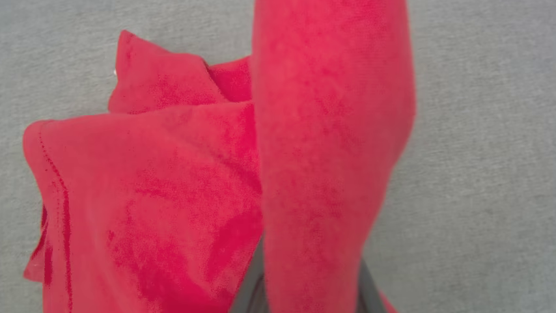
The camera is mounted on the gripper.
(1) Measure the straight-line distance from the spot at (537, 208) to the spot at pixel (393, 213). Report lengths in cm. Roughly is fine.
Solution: 8 centimeters.
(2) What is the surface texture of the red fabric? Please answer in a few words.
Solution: Soft and velvety
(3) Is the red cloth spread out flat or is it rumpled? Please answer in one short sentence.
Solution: The red cloth is rumpled and loosely folded.
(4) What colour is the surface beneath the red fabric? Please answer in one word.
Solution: Grey
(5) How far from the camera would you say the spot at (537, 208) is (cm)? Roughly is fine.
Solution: 17 centimeters.
